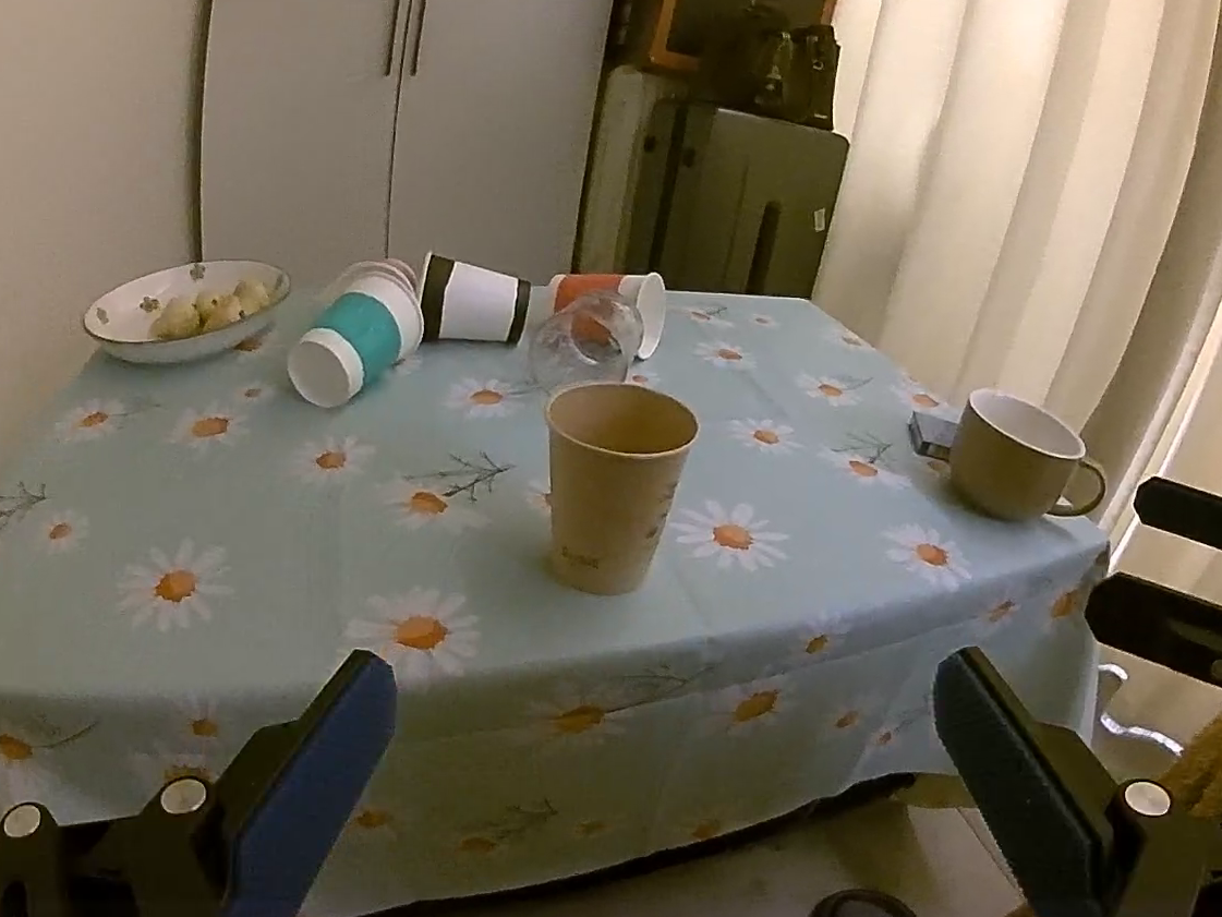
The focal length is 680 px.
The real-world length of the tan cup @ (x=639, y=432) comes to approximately 4.1 inches.
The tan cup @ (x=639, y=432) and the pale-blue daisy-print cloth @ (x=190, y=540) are 9.9 inches apart.
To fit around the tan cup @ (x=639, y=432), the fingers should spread 2.2 inches.
